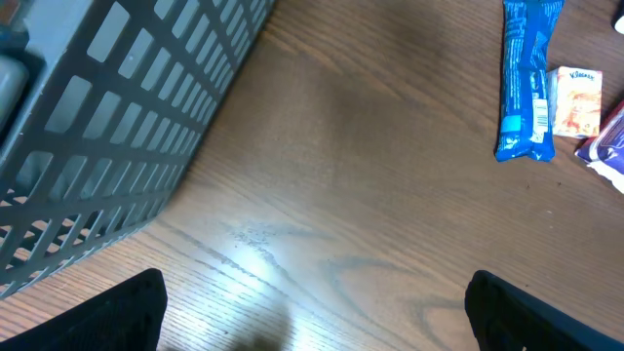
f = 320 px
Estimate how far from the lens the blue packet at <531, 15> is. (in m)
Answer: ~0.358 meters
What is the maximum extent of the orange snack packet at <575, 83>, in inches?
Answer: ~3.0 inches
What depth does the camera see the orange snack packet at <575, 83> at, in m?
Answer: ~0.351 meters
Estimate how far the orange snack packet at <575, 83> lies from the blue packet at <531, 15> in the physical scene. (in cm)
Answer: ~9.2 centimeters
